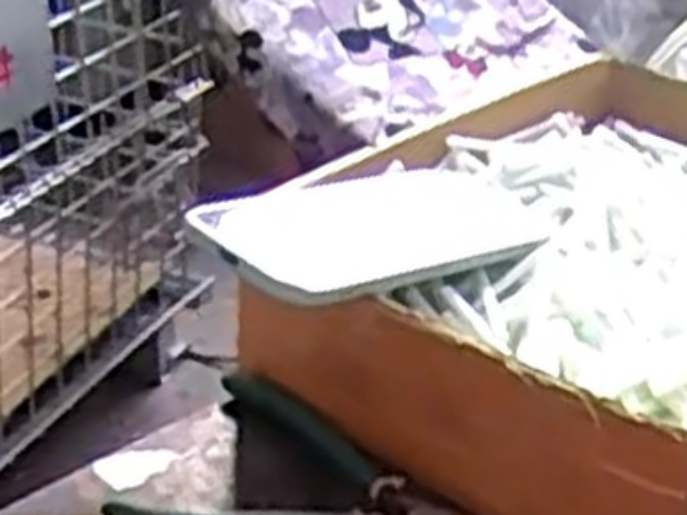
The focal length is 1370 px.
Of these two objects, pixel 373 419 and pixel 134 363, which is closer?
pixel 373 419

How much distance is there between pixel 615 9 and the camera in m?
2.102

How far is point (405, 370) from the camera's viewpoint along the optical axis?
1.869 ft

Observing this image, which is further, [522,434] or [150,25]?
[150,25]

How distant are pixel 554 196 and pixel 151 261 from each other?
0.904 meters

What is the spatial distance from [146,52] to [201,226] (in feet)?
2.921

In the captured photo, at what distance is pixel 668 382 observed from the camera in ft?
1.833

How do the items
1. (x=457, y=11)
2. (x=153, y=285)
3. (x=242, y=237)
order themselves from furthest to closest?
(x=153, y=285)
(x=457, y=11)
(x=242, y=237)

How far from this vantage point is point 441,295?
59.5 cm

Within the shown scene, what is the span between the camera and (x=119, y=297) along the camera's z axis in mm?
1545

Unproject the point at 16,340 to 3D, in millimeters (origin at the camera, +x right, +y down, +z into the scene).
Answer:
(-329, 83, 1405)

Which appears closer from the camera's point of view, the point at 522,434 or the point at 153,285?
the point at 522,434

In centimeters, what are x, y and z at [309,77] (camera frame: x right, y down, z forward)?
(-3.2, -17.1, 129.6)

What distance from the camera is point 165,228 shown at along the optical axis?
1.526 meters

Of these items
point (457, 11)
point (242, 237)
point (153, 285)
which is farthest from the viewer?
point (153, 285)

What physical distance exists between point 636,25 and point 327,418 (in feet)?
5.290

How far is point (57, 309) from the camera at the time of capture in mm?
1513

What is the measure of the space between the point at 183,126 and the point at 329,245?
0.861 m

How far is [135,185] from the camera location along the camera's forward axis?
4.801 ft

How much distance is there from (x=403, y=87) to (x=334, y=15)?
0.377 ft

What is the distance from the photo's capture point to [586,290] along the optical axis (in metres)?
0.611

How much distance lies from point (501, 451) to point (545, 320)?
0.229 feet

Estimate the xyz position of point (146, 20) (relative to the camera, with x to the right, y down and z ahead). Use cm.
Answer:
(-20.2, -24.4, 141.2)
